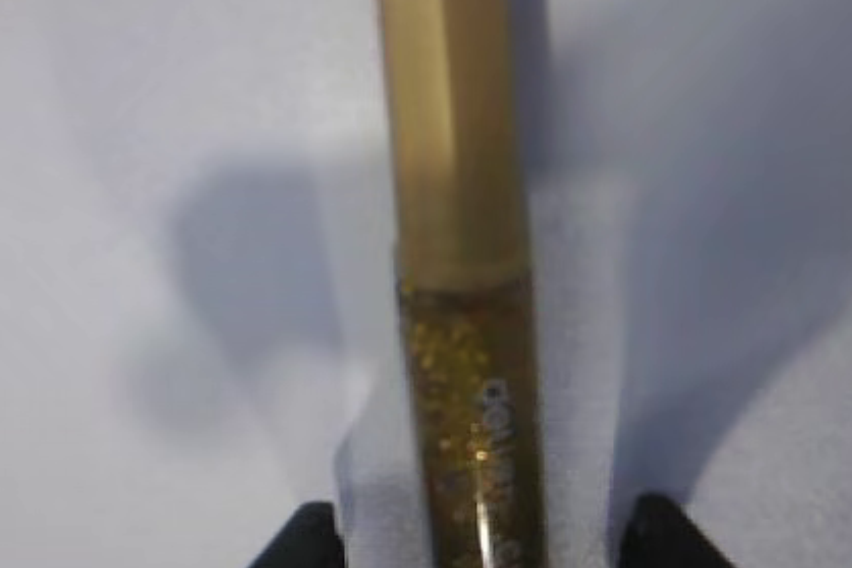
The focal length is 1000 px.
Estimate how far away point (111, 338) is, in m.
0.12
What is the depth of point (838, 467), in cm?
11.3
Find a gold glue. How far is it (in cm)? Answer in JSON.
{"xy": [465, 235], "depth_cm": 9.3}
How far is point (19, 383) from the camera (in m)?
0.12
